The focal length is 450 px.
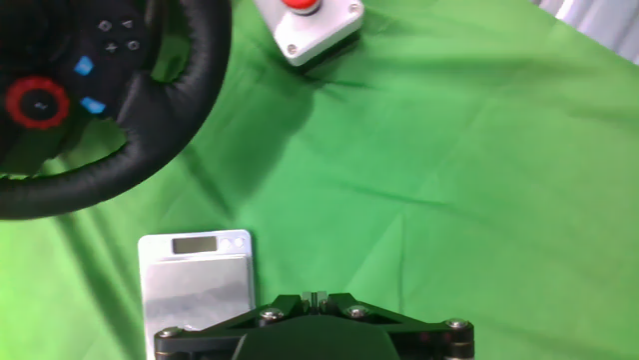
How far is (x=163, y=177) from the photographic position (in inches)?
16.84

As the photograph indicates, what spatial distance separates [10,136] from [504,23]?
0.415 m

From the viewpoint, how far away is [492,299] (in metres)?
0.407

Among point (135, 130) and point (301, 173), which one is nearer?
point (135, 130)

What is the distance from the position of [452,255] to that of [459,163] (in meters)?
0.083

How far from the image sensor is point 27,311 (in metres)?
0.438

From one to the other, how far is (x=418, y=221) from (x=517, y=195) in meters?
0.090

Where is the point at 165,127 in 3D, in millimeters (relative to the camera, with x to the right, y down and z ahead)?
(-116, -36, 335)

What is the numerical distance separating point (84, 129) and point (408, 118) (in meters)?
0.302

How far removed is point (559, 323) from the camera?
403 mm

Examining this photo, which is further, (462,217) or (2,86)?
(462,217)

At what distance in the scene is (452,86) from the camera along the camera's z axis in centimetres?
40.5

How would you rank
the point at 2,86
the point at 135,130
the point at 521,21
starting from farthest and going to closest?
the point at 521,21 → the point at 135,130 → the point at 2,86

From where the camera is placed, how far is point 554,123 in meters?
0.401

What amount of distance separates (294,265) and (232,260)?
57 mm

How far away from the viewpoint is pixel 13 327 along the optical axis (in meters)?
0.439

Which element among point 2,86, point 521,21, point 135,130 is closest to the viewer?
point 2,86

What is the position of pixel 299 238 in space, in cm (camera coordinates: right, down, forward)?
(-2.2, 5.8, 41.9)

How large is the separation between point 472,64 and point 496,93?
0.033m

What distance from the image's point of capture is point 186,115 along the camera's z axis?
337 mm

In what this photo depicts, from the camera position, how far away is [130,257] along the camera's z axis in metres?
0.431

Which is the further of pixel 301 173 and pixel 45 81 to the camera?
pixel 301 173

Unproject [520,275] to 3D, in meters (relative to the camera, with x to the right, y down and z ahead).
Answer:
(0.177, 0.089, 0.405)
